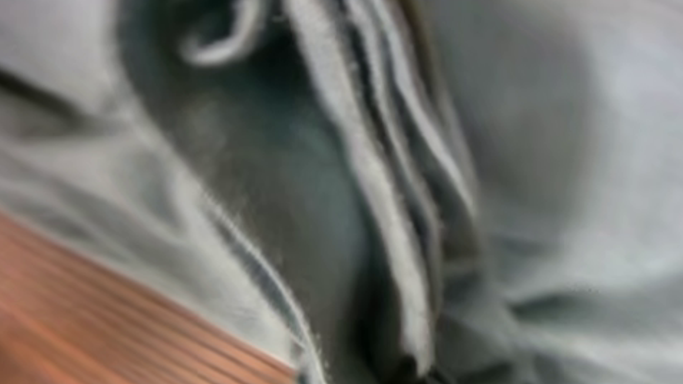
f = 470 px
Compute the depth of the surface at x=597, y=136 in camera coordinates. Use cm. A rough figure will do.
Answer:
9
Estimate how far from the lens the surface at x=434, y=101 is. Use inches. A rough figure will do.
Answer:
4
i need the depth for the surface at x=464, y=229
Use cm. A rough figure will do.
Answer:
10
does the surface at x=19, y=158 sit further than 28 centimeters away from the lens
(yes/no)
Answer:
No.
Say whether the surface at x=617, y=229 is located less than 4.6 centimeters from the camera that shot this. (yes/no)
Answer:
No.
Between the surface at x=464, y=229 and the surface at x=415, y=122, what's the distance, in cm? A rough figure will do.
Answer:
3
